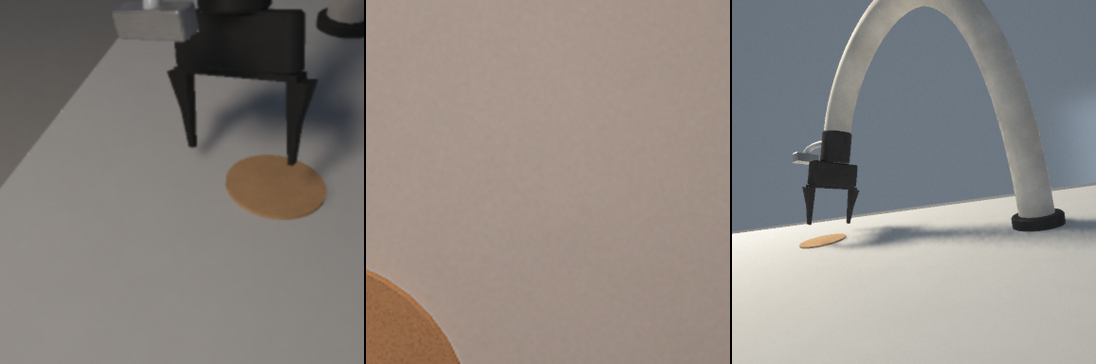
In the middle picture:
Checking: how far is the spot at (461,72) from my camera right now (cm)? I'd say 17.0 centimeters.
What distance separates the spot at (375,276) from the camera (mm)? Depth: 176 millimeters.
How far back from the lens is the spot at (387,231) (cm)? Close to 17.6 centimeters.
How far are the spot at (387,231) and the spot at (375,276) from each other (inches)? Just about 0.6 inches.
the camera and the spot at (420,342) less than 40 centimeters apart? Yes.
